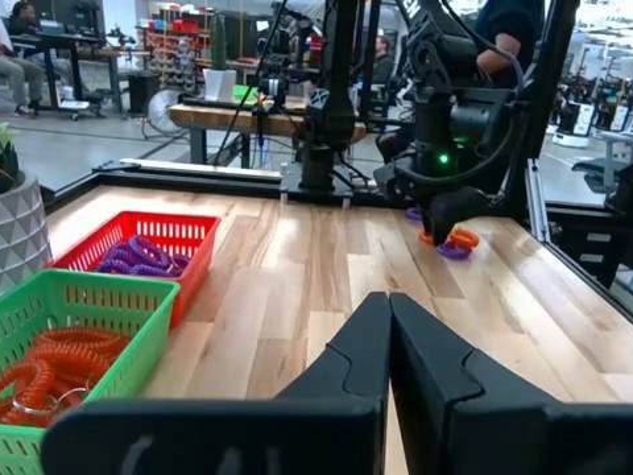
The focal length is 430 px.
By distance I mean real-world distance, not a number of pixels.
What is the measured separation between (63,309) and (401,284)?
335 millimetres

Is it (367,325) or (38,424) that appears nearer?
(367,325)

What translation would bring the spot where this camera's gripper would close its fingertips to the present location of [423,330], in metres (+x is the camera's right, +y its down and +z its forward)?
(0.001, -0.002, -0.027)

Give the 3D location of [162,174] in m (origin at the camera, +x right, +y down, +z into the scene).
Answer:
(-0.279, -0.114, 0.811)

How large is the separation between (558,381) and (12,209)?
46.0 centimetres

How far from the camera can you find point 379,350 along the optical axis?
0.238 feet

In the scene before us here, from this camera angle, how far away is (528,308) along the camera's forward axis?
18.36 inches

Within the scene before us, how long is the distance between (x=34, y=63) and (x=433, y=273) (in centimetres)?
464.2

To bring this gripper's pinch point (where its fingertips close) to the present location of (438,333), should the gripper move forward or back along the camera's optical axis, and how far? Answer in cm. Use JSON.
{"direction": "back", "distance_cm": 2.9}

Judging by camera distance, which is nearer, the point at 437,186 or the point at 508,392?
the point at 508,392

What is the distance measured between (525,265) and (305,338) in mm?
357

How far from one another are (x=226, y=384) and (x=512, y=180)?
0.632m

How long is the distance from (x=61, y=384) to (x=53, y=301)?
9.0 cm

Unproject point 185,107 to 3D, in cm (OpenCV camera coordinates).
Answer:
(-54.2, -54.2, 184.2)

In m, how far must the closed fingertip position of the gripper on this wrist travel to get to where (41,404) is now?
0.267

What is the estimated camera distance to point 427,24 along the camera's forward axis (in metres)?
0.494

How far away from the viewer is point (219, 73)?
6.289 ft

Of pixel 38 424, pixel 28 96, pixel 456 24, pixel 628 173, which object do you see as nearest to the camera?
pixel 38 424

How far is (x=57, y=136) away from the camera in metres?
3.667

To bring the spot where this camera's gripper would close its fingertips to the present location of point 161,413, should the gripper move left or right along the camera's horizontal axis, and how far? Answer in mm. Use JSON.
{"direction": "left", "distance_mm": 33}

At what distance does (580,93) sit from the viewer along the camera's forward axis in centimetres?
360.8

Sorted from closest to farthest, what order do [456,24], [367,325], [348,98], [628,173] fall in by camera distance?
1. [367,325]
2. [456,24]
3. [348,98]
4. [628,173]

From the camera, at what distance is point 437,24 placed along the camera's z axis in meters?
0.492

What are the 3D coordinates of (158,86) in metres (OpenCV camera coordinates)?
(-1.344, -1.299, 3.813)

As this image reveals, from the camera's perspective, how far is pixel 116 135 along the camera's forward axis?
3897 mm

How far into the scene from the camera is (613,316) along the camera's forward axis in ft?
1.511

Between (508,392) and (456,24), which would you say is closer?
(508,392)
